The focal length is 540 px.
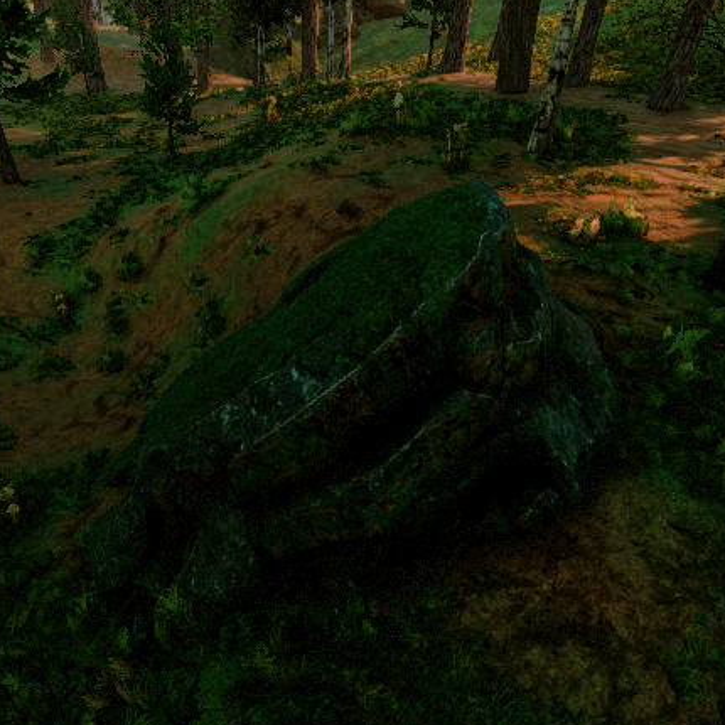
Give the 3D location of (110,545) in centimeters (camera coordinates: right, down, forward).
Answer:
(-240, 175, 503)

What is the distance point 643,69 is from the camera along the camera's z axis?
68.5ft

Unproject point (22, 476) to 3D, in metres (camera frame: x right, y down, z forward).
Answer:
(-5.33, 1.80, 8.35)

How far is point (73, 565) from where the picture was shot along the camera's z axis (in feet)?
20.3

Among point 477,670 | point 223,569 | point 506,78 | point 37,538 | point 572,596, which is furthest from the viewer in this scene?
point 506,78

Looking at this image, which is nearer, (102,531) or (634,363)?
(634,363)

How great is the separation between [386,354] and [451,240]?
85 centimetres

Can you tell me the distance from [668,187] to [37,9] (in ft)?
140

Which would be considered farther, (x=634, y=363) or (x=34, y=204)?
(x=34, y=204)

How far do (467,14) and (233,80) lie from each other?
72.6ft

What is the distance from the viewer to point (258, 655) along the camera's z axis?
349 centimetres

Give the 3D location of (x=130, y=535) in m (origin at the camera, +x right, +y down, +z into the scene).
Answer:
(-2.15, 1.61, 4.91)

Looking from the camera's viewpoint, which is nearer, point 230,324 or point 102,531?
point 102,531

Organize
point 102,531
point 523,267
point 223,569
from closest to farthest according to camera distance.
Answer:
point 223,569, point 523,267, point 102,531

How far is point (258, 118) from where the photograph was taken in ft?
66.4

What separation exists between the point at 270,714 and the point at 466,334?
8.82ft

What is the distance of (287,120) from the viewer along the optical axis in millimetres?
19202

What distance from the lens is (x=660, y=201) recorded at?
28.7ft

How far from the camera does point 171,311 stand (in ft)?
35.8

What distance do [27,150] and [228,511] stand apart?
866 inches

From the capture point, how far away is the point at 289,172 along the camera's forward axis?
10.7m

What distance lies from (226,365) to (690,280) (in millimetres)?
5613

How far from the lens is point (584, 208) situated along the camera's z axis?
8.37 meters
